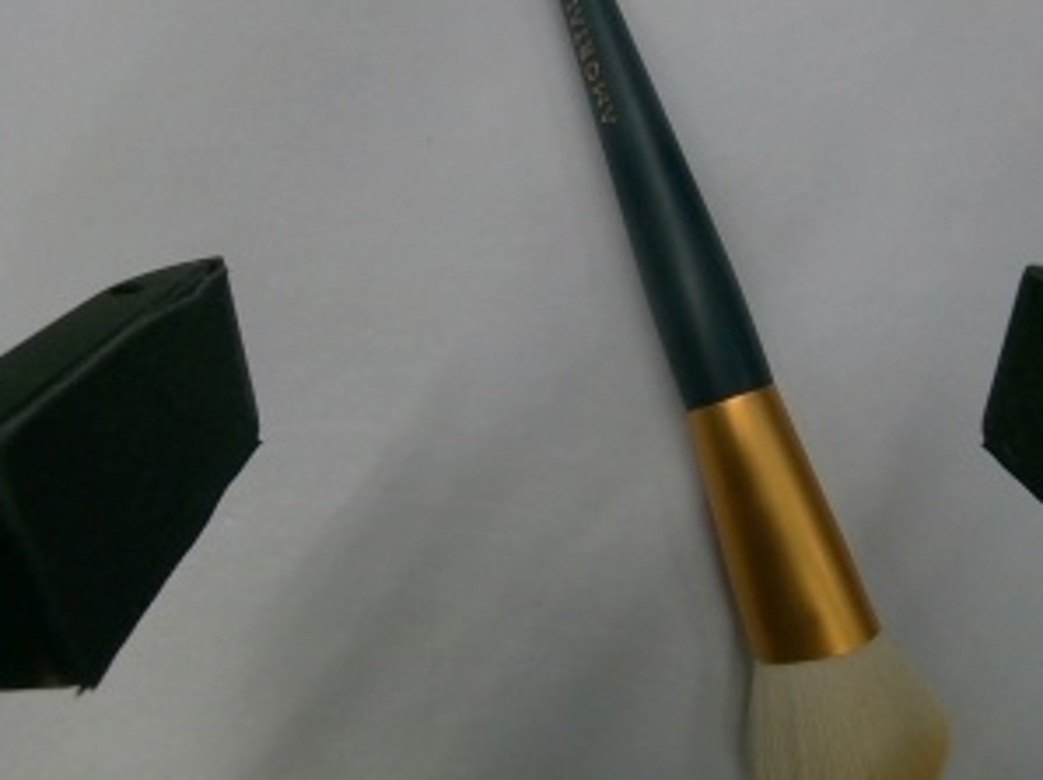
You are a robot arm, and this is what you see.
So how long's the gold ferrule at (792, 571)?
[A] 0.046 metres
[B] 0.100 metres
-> [A] 0.046 metres
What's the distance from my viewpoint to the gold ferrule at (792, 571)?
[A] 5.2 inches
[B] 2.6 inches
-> [A] 5.2 inches
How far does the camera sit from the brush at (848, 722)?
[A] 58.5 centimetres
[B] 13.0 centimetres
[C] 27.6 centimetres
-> [B] 13.0 centimetres
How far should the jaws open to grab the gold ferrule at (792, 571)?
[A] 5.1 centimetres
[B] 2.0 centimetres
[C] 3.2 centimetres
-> [B] 2.0 centimetres
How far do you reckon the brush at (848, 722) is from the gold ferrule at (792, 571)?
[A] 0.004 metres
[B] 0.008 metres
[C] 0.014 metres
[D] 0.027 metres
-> [D] 0.027 metres
